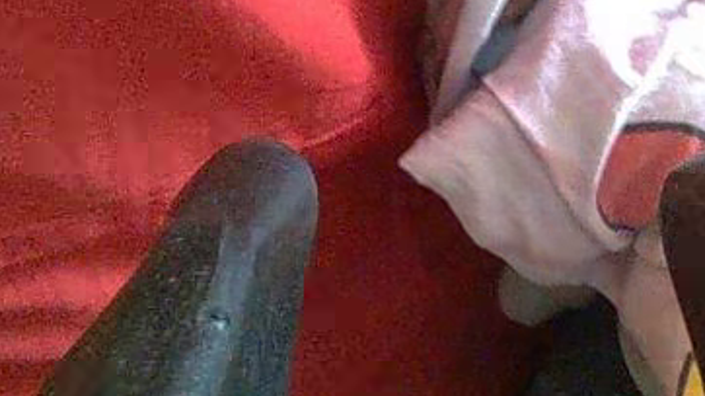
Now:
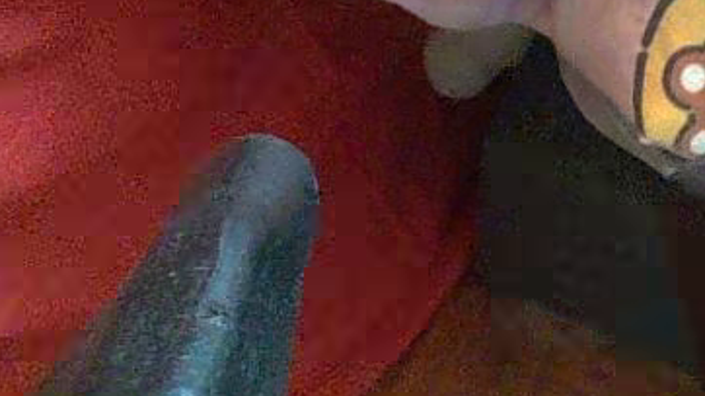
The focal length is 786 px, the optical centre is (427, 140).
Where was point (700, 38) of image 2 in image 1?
out of view
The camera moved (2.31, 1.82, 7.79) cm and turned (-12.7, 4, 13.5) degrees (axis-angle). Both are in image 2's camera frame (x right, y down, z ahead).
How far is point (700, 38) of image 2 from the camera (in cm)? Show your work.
Match in image 1: out of view, so can't triangulate
Estimated depth ≈ 25.7 cm
